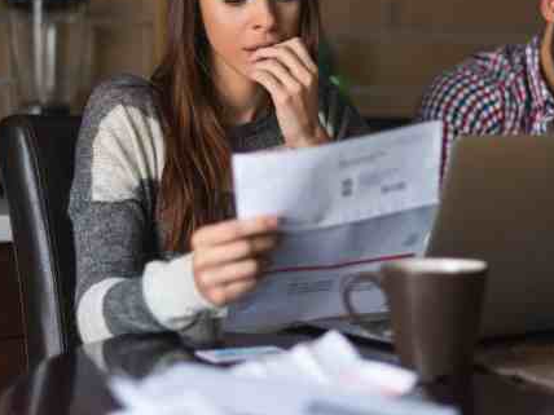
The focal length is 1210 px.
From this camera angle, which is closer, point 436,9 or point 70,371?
point 70,371

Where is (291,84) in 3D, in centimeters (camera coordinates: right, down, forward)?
(2, -16, 154)

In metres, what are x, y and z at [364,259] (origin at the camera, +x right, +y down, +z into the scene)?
(0.08, 0.05, 1.12)

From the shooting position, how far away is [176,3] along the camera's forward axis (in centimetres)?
165

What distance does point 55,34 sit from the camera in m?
2.66

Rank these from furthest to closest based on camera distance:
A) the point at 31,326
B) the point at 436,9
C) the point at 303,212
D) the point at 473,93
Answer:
the point at 436,9 → the point at 473,93 → the point at 31,326 → the point at 303,212

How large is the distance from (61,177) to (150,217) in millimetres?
146

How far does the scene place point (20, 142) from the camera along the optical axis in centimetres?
161

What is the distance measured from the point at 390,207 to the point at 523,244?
149mm

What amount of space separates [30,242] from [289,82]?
0.40 meters

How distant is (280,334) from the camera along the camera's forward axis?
4.01ft

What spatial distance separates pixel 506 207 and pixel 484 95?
1012 mm

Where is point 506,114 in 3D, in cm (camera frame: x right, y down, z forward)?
(40, -16, 210)

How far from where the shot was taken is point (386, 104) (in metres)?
3.28

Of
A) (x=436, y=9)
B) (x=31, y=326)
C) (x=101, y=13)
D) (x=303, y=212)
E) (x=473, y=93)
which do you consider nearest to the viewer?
(x=303, y=212)

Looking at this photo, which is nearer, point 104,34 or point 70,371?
point 70,371

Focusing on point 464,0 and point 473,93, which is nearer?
point 473,93

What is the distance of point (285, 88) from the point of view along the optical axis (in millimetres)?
1546

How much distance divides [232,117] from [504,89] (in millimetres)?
611

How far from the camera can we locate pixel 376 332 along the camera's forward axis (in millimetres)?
1180

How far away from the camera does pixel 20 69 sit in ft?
8.67

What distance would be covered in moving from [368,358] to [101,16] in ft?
6.25

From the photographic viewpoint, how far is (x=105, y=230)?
143cm
